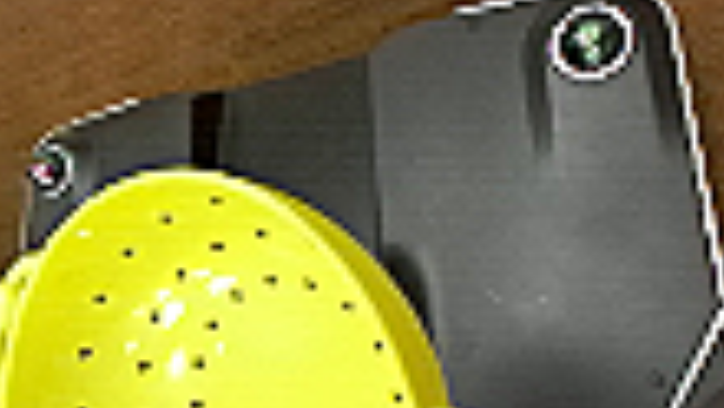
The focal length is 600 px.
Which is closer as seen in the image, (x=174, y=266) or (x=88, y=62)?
(x=174, y=266)

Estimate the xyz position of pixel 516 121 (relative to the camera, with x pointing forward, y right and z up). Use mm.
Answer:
(441, 116, 61)

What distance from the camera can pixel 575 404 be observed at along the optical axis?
395 millimetres

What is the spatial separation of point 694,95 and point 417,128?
9.38 inches

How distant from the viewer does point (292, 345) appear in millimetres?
171

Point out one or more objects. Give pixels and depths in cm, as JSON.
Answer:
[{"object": "greenish fitting", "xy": [589, 42], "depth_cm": 42.6}]

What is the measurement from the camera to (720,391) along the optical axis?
37.3cm

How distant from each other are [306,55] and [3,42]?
65.9 cm

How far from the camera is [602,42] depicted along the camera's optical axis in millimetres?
423

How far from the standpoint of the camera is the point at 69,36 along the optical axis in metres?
1.03

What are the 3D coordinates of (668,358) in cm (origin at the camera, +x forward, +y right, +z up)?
(37.6, 19.7, -10.0)

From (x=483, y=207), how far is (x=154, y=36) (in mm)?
702

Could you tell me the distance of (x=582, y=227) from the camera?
412 mm

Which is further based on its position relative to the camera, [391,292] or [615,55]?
[615,55]

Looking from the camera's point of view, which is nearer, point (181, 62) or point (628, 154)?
point (628, 154)

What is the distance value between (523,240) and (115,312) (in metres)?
0.32

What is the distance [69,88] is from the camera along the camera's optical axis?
1.02m

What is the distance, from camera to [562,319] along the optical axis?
0.41 meters
